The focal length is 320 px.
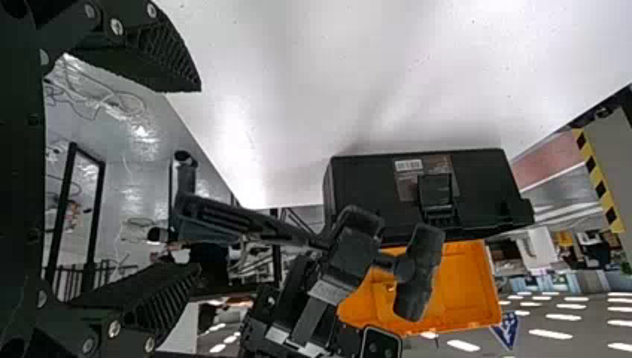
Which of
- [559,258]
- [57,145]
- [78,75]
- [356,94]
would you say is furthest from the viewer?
[559,258]

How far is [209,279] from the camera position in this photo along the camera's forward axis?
2.133 meters

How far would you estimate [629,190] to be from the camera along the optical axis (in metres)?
2.023

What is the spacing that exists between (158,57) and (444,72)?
1.055ft

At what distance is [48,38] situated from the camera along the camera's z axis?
0.093 meters

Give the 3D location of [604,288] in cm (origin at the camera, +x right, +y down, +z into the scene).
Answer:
(744.6, 287.3, 828.3)

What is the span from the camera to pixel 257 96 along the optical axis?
0.378m

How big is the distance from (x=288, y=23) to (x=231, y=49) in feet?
0.203

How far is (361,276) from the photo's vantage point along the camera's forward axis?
8.70 inches

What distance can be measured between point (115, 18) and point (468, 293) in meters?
0.776

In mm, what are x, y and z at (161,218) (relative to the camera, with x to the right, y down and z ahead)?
(-1765, 469, 3683)

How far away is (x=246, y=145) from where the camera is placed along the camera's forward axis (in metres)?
0.494

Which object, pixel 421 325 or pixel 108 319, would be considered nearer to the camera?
pixel 108 319

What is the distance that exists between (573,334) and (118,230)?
347.67 inches

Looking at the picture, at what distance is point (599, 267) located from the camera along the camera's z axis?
8289mm

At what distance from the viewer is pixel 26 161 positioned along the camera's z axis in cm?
8.4

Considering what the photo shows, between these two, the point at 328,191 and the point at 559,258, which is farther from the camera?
the point at 559,258

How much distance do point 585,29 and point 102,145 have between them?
7.493 feet

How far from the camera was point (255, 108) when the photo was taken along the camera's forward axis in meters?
0.400

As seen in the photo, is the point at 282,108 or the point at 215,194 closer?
the point at 282,108

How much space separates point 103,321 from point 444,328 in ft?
2.236

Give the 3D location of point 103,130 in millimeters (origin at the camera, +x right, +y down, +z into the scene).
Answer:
(-1202, -267, 1815)

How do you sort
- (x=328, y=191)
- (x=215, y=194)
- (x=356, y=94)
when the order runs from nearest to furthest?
(x=356, y=94) → (x=328, y=191) → (x=215, y=194)
